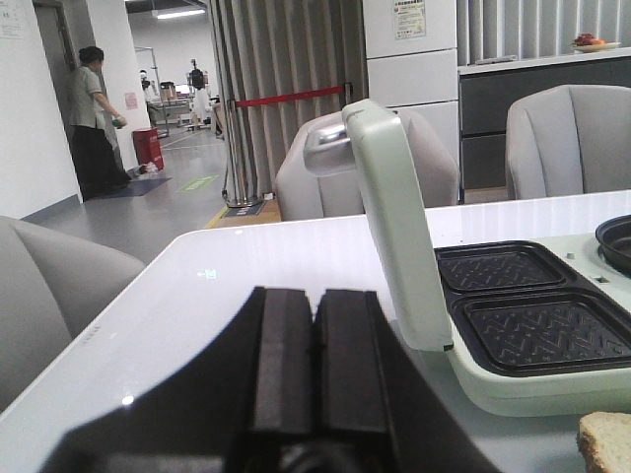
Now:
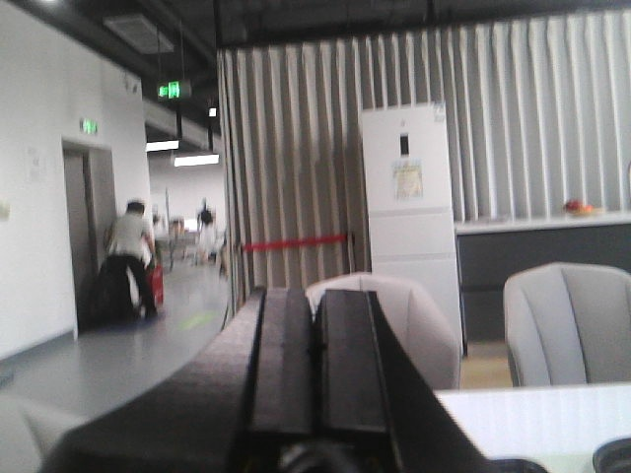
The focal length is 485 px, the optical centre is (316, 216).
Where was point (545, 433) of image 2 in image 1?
[541, 227]
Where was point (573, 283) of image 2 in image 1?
[580, 102]
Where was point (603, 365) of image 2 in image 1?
[602, 183]
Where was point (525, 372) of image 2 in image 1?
[523, 192]
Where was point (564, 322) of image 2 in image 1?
[567, 143]
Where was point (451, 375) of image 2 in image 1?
[447, 198]
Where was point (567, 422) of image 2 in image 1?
[564, 218]
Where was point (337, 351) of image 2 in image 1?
on the gripper
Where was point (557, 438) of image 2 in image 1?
[553, 230]
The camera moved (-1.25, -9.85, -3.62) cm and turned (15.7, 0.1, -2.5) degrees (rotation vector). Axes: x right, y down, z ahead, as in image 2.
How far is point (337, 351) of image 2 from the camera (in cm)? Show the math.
In image 1: it moves with the camera, so can't triangulate
Depth by eye: about 9.2 cm
